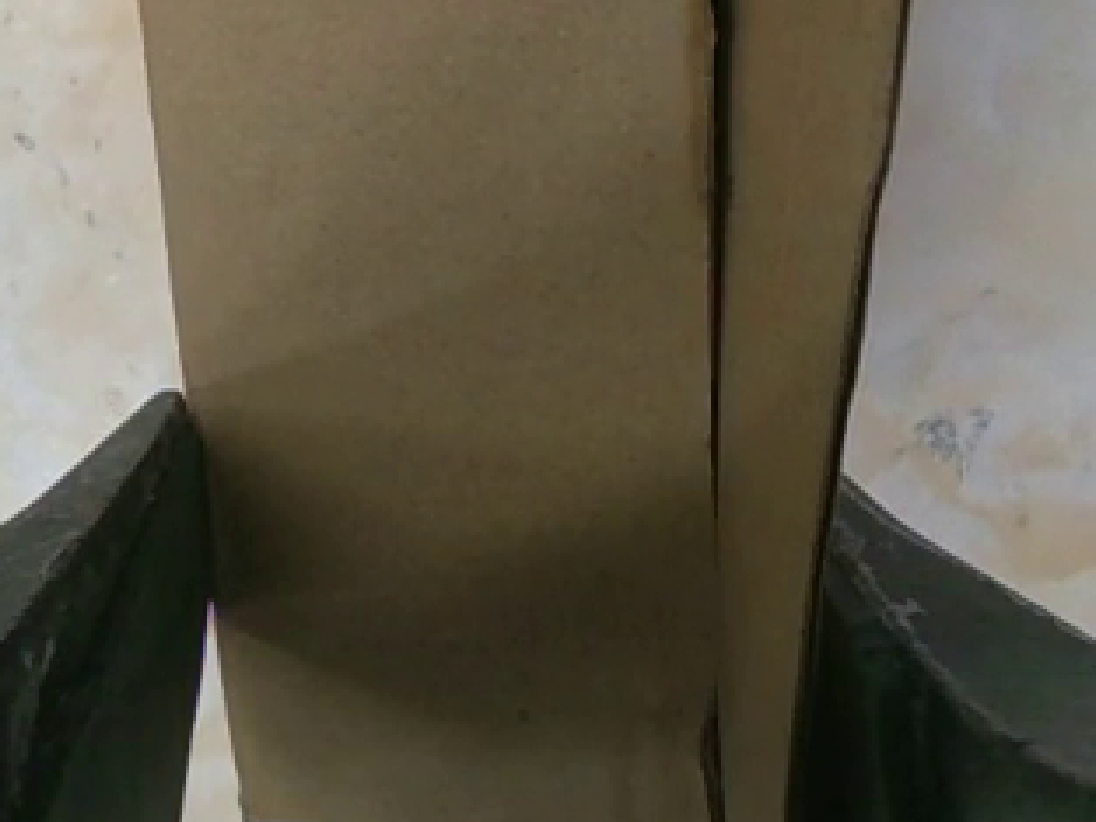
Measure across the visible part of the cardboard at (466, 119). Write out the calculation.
True span ≈ 4.6 cm
Opposite edges: (160, 128), (710, 113)
Apparent span = √((710 − 160)² + (128 − 113)²) = 550 px
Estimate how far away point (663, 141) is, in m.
0.117
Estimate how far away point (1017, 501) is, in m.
0.239
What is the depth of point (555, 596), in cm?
12.9
